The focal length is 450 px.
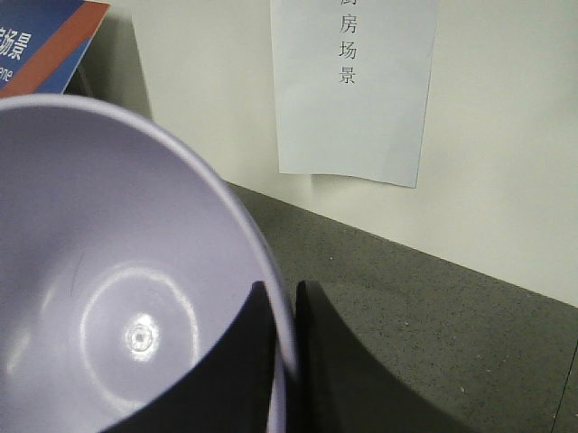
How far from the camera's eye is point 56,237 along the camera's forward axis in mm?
156

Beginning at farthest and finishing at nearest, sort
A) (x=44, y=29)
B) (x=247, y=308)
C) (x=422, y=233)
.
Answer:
(x=44, y=29), (x=422, y=233), (x=247, y=308)

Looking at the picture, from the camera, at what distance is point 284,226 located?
0.766m

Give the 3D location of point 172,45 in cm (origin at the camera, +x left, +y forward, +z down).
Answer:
(21.1, 80.6, -28.2)

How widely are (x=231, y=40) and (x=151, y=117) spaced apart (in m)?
0.336

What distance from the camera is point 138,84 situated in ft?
3.032

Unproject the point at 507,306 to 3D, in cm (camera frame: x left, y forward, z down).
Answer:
(-27.6, 58.0, 13.2)

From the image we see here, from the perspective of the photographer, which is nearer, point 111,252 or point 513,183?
point 111,252

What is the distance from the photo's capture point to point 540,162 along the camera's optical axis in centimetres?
51.1

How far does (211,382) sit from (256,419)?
13 mm

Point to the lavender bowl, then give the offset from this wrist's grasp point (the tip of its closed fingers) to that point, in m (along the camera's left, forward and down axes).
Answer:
[109, 299], offset (0.064, 0.041, 0.004)

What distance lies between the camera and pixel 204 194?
136mm

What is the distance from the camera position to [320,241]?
72.3cm

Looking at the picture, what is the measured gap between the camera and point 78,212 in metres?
0.153

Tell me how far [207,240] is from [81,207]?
0.045 m

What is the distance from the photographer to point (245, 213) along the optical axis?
0.113 m

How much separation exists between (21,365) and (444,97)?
0.509 meters

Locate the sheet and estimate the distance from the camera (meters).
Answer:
(352, 86), 0.586 meters

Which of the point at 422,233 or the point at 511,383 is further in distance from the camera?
the point at 422,233
